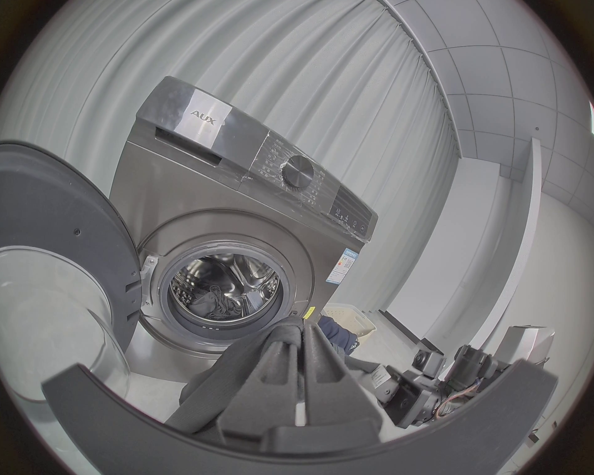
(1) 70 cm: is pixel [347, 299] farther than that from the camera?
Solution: Yep
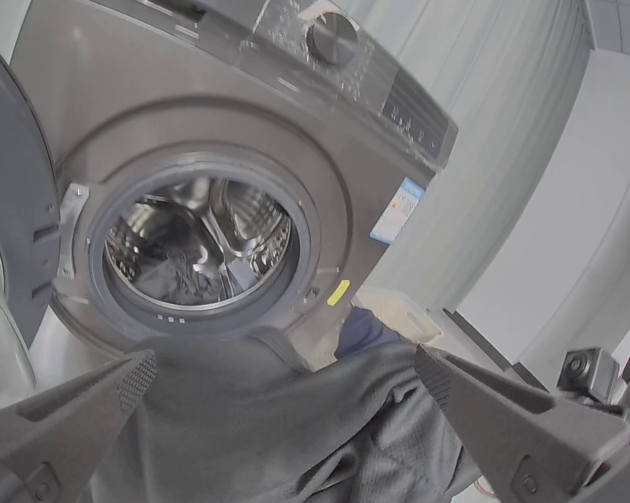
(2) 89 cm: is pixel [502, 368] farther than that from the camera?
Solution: Yep
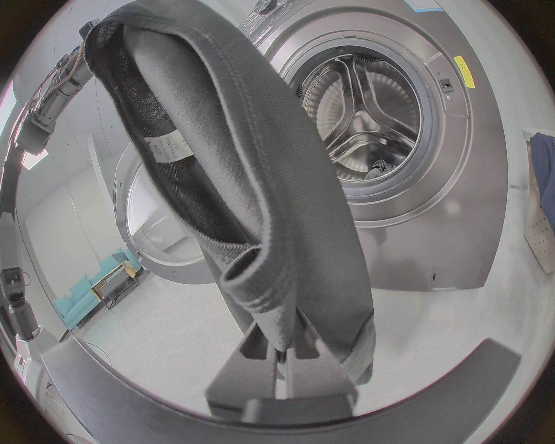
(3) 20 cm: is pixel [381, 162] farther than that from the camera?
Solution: Yep
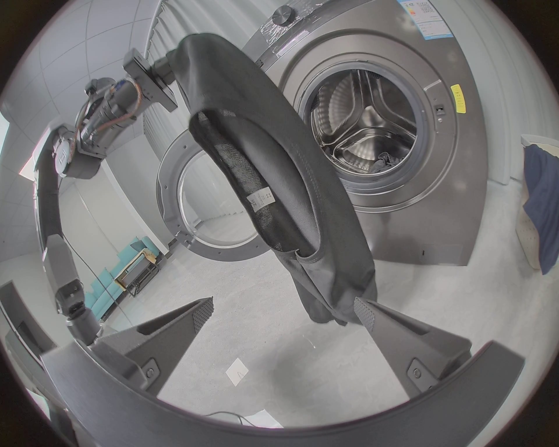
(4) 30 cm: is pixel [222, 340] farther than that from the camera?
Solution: Yep
